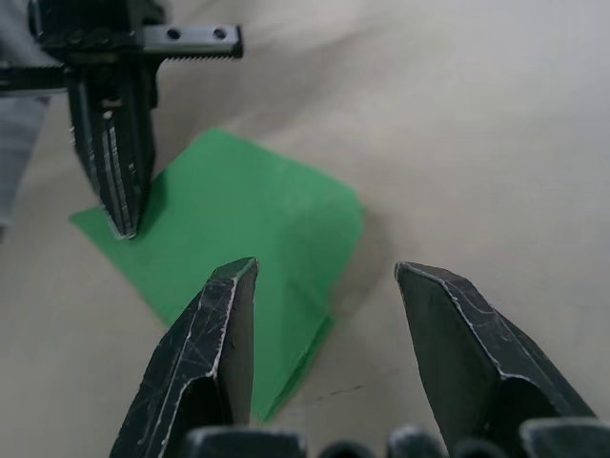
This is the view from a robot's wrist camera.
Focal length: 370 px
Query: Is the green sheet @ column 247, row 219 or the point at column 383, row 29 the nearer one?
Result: The green sheet @ column 247, row 219 is nearer.
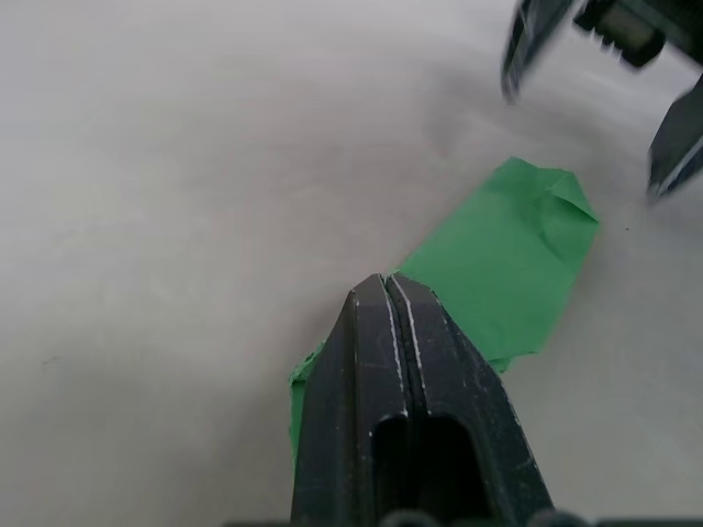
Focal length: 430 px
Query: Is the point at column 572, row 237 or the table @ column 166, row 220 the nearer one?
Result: The table @ column 166, row 220 is nearer.
